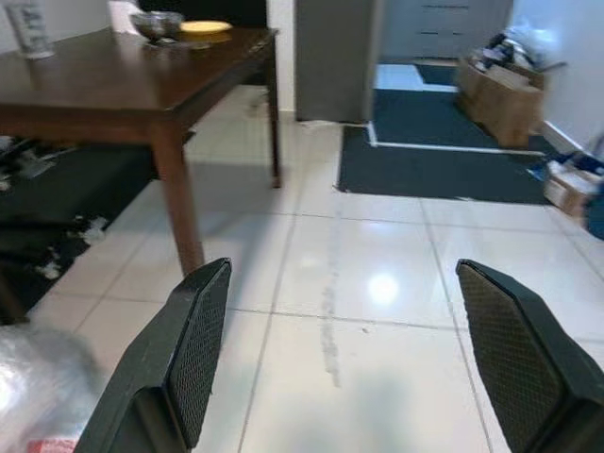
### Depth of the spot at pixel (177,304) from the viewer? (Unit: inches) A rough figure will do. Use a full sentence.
The spot at pixel (177,304) has a depth from the camera of 3 in.

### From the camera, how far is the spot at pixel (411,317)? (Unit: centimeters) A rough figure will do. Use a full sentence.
In camera coordinates, the spot at pixel (411,317) has a depth of 113 cm.

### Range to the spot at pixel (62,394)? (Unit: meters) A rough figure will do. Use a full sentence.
The spot at pixel (62,394) has a depth from the camera of 0.85 m.

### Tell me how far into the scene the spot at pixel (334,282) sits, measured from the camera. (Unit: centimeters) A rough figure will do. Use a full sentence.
Looking through the camera, the spot at pixel (334,282) is about 125 cm away.

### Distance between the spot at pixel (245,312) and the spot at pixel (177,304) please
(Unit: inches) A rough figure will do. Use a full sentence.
A string stretched from the spot at pixel (245,312) to the spot at pixel (177,304) would measure 43 in.

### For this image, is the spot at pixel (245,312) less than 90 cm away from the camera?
No.

